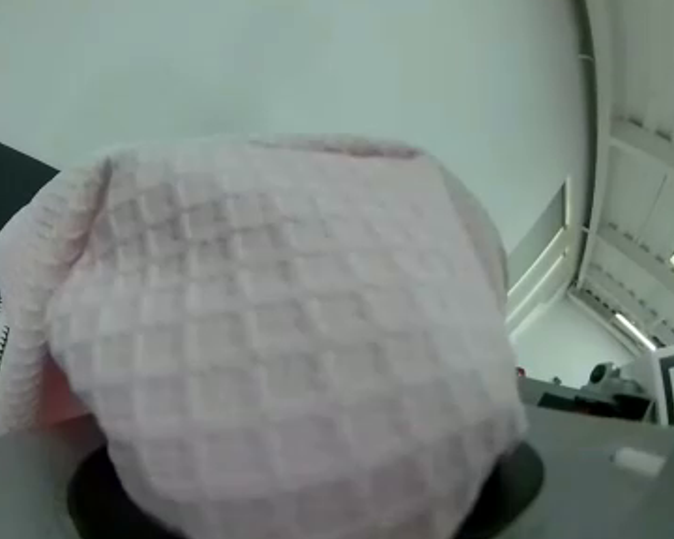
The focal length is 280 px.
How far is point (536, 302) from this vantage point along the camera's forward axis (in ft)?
14.17

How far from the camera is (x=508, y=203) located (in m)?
1.74

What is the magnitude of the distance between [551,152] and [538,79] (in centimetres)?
71.0

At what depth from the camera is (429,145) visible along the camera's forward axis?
3.589ft

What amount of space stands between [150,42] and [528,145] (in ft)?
6.40

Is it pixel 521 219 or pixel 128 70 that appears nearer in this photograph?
pixel 128 70

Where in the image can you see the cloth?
(270, 371)

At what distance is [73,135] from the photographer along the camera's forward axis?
47.6 cm

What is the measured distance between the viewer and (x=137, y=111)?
53.4 cm

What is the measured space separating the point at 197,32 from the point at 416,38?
708mm

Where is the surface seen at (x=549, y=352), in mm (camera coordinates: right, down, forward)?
(3581, 1435, 4179)

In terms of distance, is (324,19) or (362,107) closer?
(324,19)

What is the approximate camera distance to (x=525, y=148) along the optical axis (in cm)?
150.1

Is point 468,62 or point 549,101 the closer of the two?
point 468,62

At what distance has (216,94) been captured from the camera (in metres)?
0.61

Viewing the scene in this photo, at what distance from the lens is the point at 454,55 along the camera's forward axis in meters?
0.89

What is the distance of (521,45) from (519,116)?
388 millimetres

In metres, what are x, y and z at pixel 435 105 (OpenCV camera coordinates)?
(0.397, -0.635, 0.987)
